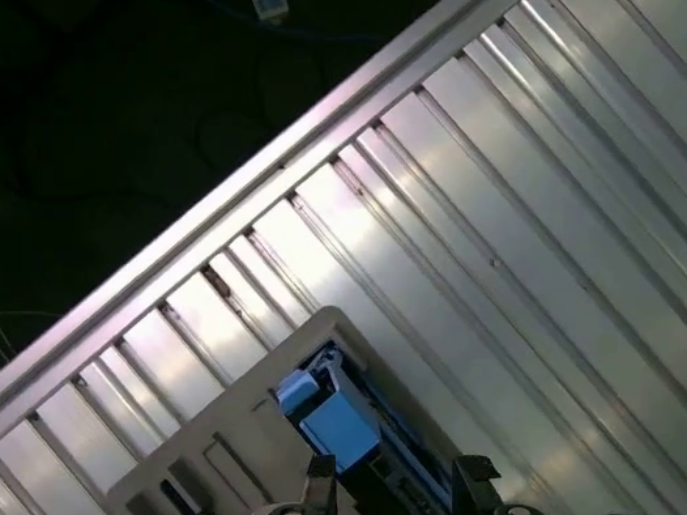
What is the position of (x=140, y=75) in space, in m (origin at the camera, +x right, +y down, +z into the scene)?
(-0.472, -0.423, 1.236)

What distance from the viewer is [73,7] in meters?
1.247

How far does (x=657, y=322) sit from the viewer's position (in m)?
0.357

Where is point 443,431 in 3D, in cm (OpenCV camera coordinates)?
(6.9, 12.1, 35.2)

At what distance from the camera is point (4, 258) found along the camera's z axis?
1221mm

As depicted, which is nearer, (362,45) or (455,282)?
(455,282)

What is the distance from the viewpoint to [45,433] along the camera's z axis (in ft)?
1.204

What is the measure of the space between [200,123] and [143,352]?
954 millimetres

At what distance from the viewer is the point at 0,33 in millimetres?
1246

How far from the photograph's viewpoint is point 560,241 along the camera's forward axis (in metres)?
0.364

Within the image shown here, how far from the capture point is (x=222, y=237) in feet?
1.220

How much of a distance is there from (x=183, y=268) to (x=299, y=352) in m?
0.102

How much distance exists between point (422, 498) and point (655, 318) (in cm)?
25.0

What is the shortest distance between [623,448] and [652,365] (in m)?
0.063

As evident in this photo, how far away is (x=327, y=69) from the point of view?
1.225 m

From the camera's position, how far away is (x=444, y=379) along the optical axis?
0.359m

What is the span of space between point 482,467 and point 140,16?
1364 millimetres

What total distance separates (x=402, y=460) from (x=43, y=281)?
122.4 centimetres

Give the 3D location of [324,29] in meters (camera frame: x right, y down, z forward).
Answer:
(-0.044, -0.533, 1.233)

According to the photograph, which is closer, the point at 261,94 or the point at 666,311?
the point at 666,311

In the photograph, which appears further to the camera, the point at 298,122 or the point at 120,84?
the point at 120,84
